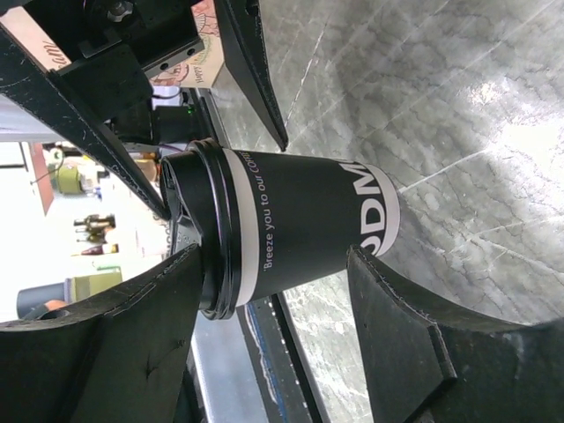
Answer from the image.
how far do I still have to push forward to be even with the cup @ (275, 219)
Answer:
The forward distance from the fingertips along the gripper's pointing direction to the cup @ (275, 219) is 13 mm.
